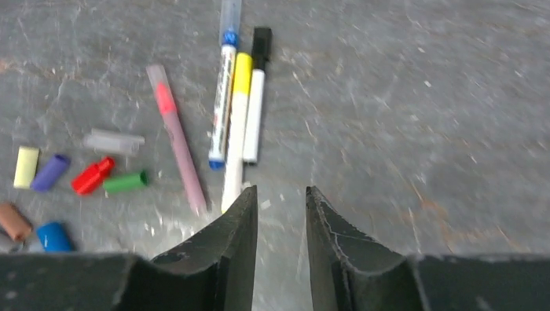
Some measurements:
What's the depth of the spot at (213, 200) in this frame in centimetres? I'd say 25.3 cm.
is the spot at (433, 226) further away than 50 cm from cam no
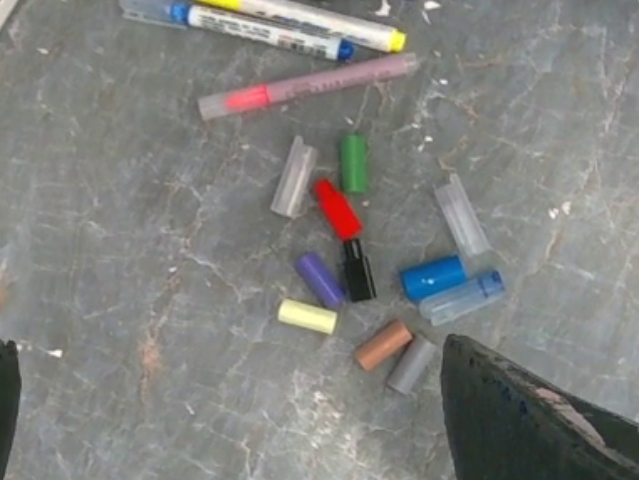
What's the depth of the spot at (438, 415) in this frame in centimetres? I'd say 39.0 cm.
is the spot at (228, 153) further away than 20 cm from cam yes
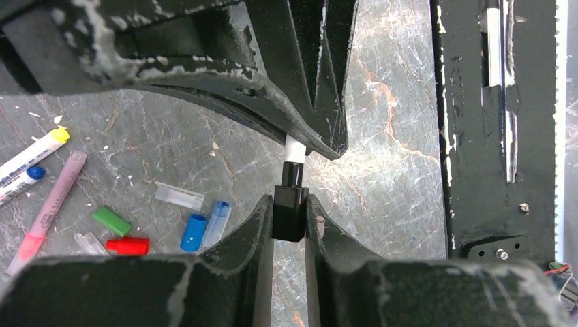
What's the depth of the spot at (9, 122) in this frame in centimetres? I'd say 23.6 cm.
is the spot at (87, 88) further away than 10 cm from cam no
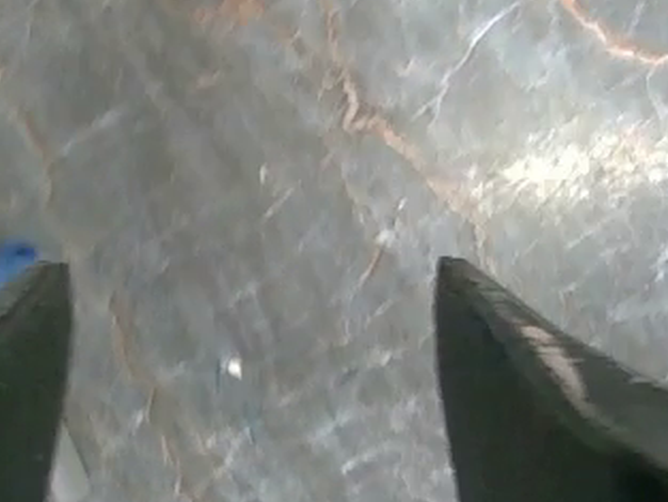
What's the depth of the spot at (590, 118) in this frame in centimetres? I'd say 25.8 cm.
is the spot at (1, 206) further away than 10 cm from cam yes
